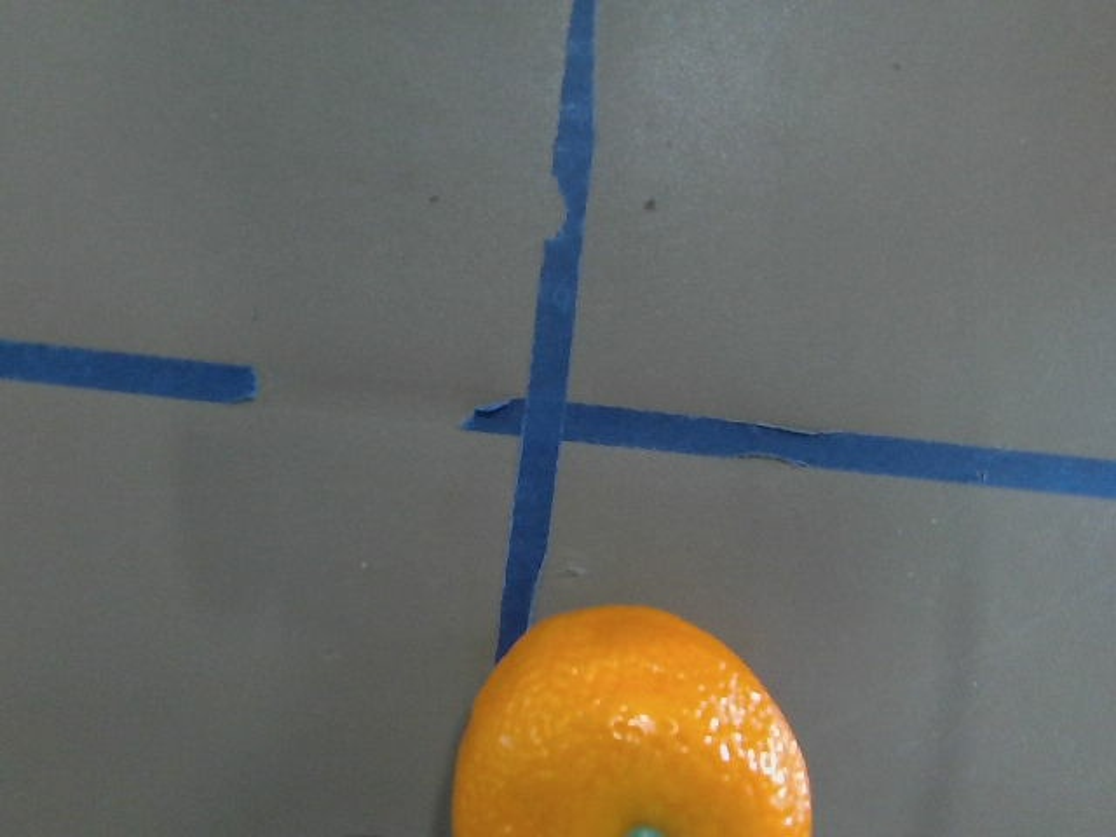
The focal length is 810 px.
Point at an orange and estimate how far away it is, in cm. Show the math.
Pixel: (621, 724)
Edges: (469, 721), (785, 721)
Size in the image = 785 - 469 = 316 px
Physical size ≈ 6.3 cm
Depth = focal length · physical size / size in the image = 810 · 6.3 / 316 = 16.1 cm
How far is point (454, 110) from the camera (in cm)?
20.6
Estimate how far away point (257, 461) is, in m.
0.201
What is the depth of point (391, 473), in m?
0.202
